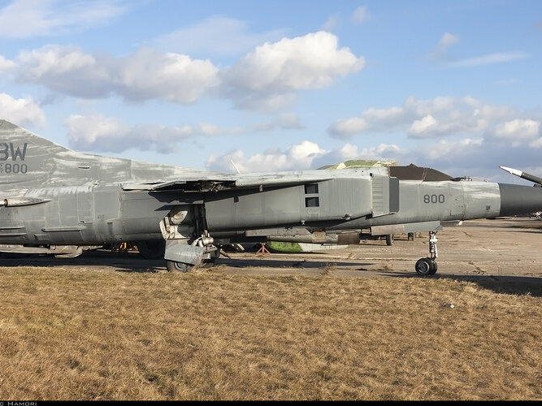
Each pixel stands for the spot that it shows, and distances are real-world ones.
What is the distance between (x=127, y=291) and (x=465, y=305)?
24.1 ft

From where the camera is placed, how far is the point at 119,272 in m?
16.4

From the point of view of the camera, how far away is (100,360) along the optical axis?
254 inches

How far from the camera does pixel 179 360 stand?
6.57m

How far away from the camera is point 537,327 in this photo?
8408 millimetres

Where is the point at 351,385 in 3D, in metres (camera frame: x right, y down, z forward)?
(0.86, 1.94, 5.61)

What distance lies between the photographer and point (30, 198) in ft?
52.4

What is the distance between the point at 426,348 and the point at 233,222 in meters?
8.93

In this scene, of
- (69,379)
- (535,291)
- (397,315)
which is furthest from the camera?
(535,291)

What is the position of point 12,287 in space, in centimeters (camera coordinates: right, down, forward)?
(-603, 198, 1249)

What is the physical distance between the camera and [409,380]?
5779 millimetres

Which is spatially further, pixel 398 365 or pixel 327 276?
pixel 327 276

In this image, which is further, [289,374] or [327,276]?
[327,276]

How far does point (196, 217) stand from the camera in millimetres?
15757

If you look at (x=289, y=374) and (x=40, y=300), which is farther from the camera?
(x=40, y=300)

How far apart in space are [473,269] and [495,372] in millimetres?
11350

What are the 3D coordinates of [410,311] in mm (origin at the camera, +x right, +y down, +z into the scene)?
(2568, 1993, 9640)

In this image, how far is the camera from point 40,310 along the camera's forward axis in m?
9.54

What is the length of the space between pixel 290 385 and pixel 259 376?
1.52 ft

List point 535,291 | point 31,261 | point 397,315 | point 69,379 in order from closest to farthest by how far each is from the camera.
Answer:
1. point 69,379
2. point 397,315
3. point 535,291
4. point 31,261

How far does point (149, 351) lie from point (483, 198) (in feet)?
36.6

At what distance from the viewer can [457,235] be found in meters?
35.7

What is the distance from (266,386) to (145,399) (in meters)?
1.24
